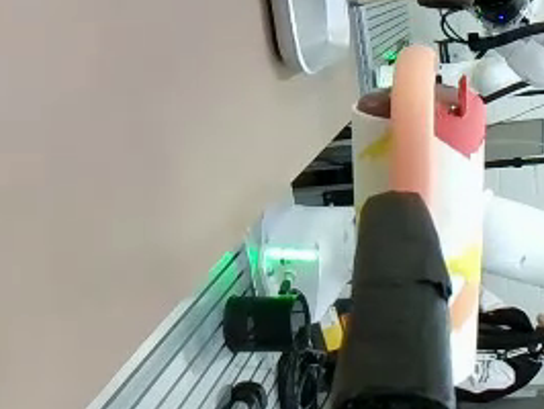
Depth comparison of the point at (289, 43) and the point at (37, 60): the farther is the point at (289, 43).
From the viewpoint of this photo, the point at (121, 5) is 19.7 inches away.
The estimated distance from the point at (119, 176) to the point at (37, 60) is 4.3 inches.
